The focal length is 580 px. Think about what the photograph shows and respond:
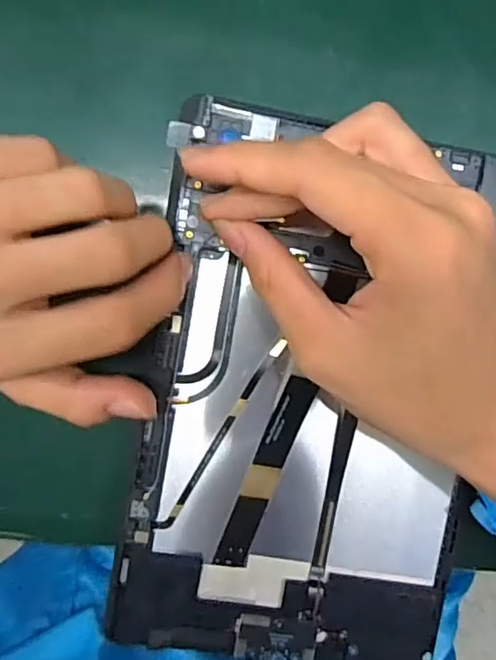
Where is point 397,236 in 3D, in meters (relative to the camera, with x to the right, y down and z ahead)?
(0.046, -0.029, 0.175)

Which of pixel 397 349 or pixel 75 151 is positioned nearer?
pixel 397 349

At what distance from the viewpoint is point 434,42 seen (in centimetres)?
26.7

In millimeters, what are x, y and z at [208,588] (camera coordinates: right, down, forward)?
(-17, 116, 267)

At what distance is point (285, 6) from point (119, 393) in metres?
0.189

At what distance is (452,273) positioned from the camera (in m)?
0.176

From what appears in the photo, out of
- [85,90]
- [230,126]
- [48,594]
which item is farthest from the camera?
[48,594]

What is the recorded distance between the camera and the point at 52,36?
0.889ft

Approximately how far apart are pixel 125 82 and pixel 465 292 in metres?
0.186

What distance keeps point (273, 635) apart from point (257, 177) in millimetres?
204

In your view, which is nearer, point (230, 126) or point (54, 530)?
point (230, 126)

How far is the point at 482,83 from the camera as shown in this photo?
10.50 inches

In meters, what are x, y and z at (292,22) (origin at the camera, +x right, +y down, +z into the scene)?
(0.021, -0.142, 0.268)

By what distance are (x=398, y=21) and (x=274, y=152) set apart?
135mm

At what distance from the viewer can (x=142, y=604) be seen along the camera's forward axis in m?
0.266

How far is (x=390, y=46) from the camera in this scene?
26.9 cm

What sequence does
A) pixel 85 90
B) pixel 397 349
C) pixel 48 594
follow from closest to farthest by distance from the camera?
pixel 397 349, pixel 85 90, pixel 48 594

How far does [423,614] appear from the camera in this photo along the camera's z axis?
0.874 ft

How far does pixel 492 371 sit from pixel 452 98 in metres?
0.145

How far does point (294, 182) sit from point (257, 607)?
0.631 ft

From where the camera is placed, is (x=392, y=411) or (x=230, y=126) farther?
(x=230, y=126)

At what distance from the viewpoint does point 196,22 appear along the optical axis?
267 mm

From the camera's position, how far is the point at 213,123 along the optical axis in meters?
0.247
